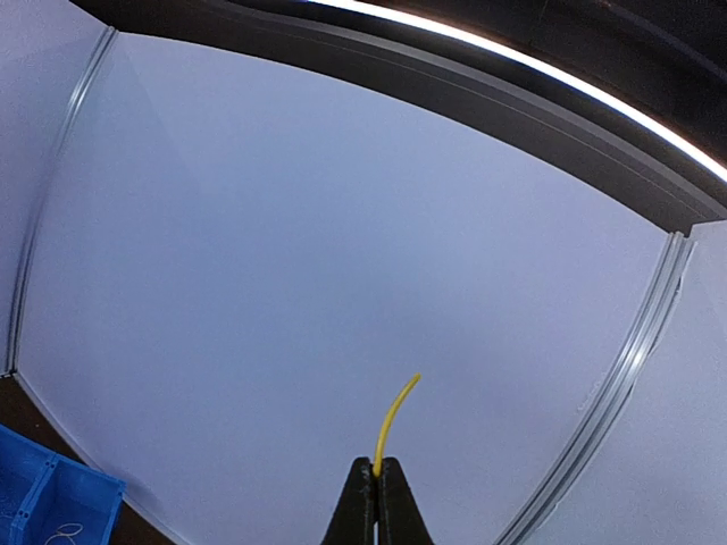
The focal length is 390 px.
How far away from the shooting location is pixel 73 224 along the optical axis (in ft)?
2.235

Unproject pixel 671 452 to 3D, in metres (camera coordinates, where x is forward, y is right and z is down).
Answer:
(0.290, 0.323, 0.195)

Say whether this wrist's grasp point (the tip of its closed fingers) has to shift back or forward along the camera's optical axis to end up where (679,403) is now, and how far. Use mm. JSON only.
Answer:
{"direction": "forward", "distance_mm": 227}

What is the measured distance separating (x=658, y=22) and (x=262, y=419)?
2.643 meters

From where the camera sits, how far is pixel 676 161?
2.034 m

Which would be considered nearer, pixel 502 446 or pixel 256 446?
pixel 502 446

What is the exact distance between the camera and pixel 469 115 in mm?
2413

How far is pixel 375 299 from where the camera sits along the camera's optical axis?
54.3 cm

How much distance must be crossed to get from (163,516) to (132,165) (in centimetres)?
73.7

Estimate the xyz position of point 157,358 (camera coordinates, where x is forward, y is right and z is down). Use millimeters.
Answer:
(625, -390, 163)

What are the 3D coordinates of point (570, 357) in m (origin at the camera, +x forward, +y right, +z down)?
(0.485, 0.285, 0.123)

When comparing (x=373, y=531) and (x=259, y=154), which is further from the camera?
(x=259, y=154)

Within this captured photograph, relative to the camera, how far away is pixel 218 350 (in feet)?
1.957

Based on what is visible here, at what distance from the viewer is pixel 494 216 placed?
507mm

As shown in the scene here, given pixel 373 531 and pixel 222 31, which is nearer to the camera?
pixel 373 531

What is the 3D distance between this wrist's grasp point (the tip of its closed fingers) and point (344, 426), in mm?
496

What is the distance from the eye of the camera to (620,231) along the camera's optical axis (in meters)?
0.469

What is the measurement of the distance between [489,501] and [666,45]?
263.3cm

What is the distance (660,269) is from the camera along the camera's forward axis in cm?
44.8

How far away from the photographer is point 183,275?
0.611 metres

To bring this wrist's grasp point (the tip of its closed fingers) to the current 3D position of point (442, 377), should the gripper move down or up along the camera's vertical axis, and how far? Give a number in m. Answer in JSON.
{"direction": "down", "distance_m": 0.097}

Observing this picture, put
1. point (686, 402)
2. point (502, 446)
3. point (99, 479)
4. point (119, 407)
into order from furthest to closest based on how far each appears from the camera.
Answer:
point (119, 407)
point (99, 479)
point (502, 446)
point (686, 402)

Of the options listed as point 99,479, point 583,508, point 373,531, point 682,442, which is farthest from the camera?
point 99,479

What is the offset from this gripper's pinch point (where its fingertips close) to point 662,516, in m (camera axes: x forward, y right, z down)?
(0.155, 0.288, 0.188)

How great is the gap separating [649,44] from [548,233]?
2.374m

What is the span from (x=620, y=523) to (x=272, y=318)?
1.805 ft

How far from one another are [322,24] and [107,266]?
2431mm
